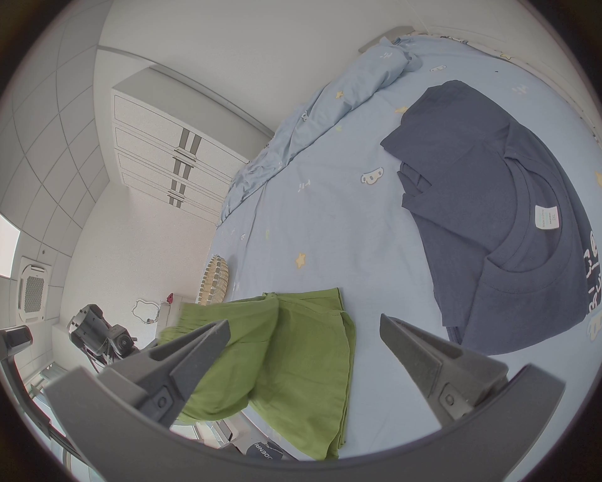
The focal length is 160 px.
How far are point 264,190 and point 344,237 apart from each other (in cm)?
56.5

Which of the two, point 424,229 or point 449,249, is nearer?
point 449,249

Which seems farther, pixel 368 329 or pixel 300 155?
pixel 300 155

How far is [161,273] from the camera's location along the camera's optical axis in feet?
7.405

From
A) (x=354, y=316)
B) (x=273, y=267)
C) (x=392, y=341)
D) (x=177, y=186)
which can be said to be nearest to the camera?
(x=392, y=341)

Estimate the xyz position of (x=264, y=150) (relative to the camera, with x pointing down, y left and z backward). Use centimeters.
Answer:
(-61.5, 24.4, -99.8)

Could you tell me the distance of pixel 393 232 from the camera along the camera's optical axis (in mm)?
227

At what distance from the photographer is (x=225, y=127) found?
1.201 meters

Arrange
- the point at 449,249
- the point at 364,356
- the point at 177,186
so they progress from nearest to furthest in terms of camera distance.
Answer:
the point at 449,249
the point at 364,356
the point at 177,186

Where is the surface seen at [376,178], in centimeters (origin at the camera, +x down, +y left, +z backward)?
(-12.3, -14.7, -28.6)

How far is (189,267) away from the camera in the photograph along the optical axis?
2.458 meters

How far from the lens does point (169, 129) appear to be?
96.9 cm

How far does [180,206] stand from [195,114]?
146.2cm

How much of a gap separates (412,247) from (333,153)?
0.349m

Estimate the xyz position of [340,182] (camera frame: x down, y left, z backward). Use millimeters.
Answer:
(-138, -94, -360)

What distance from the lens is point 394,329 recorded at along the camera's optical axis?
7.0 cm

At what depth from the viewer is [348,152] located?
375mm

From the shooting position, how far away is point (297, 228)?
1.384 ft

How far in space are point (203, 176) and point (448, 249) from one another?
1939 millimetres

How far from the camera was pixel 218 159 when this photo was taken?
4.288 ft

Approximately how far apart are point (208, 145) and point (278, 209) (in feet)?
3.893

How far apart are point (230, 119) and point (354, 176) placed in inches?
62.95

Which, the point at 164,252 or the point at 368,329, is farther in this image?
the point at 164,252
